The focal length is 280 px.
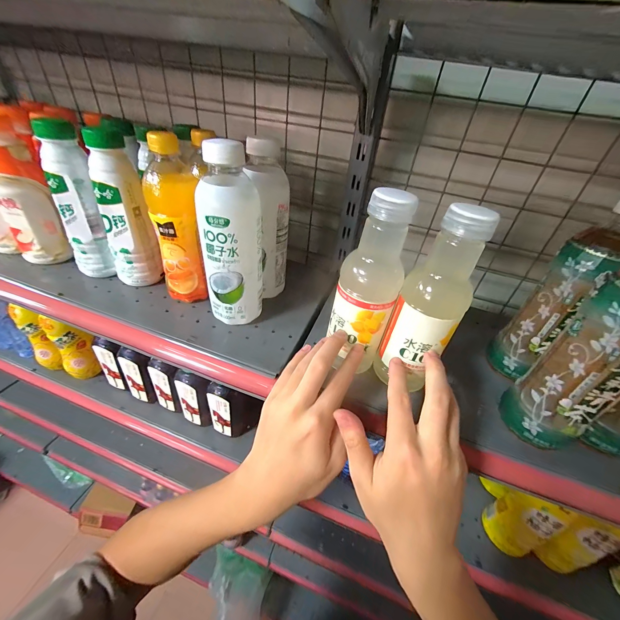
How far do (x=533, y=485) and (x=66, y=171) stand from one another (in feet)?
2.095

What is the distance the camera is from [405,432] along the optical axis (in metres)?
0.234

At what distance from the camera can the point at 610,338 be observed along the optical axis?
0.212 m

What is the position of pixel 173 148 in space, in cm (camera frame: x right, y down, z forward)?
(-15.3, -18.1, 31.2)

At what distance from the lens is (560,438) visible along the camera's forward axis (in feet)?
0.867

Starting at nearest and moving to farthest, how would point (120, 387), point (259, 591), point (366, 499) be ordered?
point (366, 499) → point (120, 387) → point (259, 591)

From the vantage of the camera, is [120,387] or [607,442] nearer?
[607,442]

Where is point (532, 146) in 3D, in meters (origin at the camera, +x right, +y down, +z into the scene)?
(0.345, -0.254, 0.432)

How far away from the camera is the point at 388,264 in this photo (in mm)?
266

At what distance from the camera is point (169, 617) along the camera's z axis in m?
1.115

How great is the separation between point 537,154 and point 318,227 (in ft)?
1.214

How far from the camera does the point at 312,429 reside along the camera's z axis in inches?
9.59

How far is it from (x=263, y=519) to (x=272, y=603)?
3.993ft

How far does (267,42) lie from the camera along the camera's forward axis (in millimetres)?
425

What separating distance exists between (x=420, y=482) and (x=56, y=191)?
524mm

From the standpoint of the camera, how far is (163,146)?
0.303 metres

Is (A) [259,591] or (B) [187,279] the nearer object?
(B) [187,279]

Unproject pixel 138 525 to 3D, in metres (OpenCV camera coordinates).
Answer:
(-0.195, 0.245, 0.318)

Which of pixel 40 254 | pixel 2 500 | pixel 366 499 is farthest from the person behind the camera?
pixel 2 500

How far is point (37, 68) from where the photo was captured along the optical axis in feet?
1.726

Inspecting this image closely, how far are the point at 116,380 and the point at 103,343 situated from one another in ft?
0.313

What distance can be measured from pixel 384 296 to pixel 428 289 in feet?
0.136
